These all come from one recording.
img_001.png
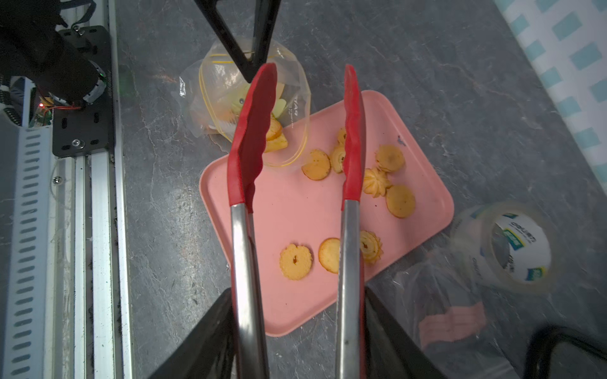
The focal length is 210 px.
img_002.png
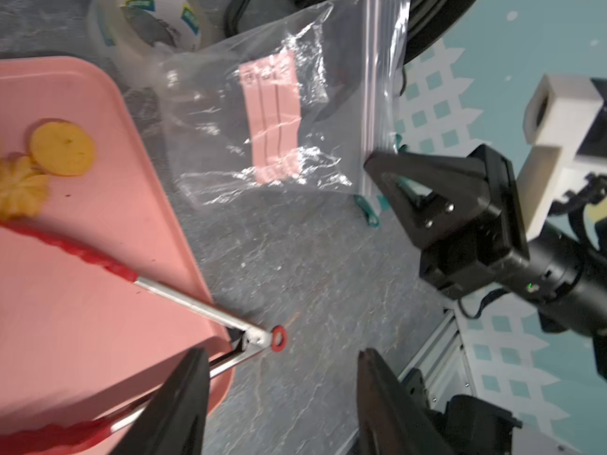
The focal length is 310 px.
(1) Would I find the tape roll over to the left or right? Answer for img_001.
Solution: right
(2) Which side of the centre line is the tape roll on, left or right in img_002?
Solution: left
